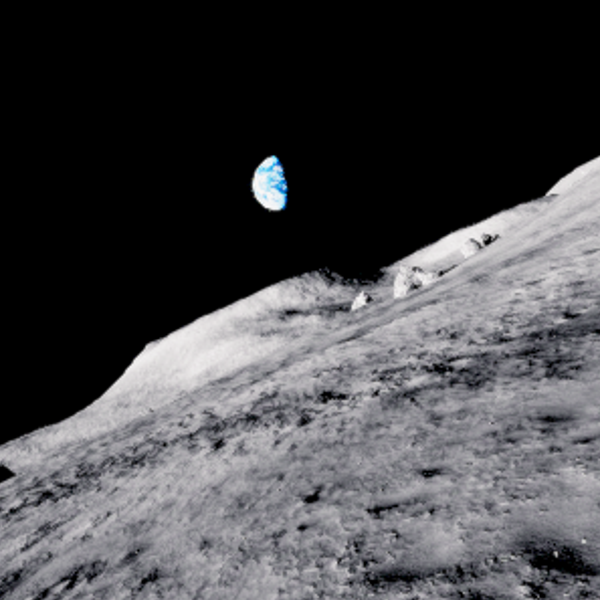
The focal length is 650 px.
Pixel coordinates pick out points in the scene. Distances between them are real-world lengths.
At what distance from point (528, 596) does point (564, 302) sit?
1665cm

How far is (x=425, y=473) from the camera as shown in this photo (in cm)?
967

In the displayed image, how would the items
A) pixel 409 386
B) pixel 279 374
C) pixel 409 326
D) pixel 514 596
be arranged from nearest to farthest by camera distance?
pixel 514 596
pixel 409 386
pixel 409 326
pixel 279 374

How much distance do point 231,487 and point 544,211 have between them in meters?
66.8

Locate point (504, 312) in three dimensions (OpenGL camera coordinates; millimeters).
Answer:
(7629, -388, -24297)

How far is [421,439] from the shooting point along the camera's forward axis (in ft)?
38.5

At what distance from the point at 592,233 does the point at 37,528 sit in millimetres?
29738

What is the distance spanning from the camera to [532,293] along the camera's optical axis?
83.3 feet

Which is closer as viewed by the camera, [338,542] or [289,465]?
[338,542]

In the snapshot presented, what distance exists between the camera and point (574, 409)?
31.3 ft

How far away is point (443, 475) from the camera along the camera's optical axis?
9.20 metres

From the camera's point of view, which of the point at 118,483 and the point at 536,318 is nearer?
the point at 536,318

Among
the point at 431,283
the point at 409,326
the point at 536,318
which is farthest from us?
the point at 431,283

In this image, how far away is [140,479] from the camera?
23.9 m

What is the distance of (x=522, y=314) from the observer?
22.0 meters

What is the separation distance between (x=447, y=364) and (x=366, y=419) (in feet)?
13.0

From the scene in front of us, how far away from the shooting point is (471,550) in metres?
6.57

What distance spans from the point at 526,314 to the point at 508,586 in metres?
17.1

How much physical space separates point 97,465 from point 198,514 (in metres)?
28.7

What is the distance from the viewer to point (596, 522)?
6.01 metres

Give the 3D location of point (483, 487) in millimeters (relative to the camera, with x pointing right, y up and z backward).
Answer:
(2236, -2256, -8073)

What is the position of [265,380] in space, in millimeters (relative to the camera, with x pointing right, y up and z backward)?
(-2423, -5588, -46356)

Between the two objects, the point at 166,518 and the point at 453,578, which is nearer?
the point at 453,578
